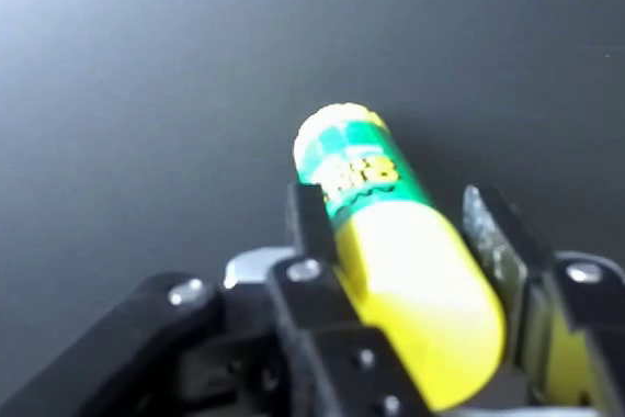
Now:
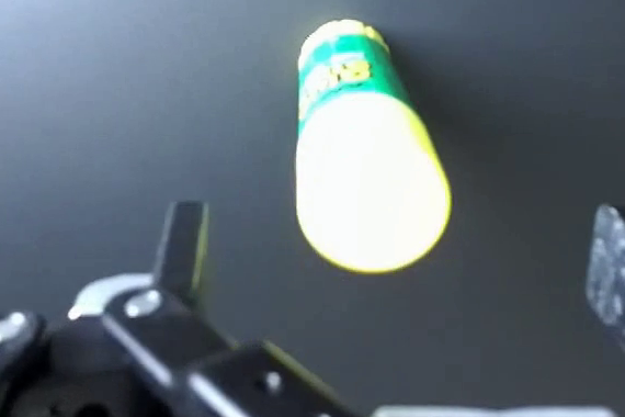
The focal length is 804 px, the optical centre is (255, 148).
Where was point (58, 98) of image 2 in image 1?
out of view
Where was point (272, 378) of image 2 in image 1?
on the gripper
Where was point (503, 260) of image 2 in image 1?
hidden
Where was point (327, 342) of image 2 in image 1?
hidden
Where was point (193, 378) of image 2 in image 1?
on the gripper
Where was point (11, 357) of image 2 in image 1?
on the gripper
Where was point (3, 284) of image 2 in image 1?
out of view
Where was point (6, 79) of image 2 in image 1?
out of view
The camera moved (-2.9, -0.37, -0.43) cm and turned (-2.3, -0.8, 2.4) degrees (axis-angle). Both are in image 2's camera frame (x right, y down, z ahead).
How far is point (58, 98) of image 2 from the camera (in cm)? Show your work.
Match in image 1: out of view, so can't triangulate
Estimated depth ≈ 28.1 cm
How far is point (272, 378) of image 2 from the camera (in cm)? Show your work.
Match in image 1: it moves with the camera, so can't triangulate
Estimated depth ≈ 9.4 cm
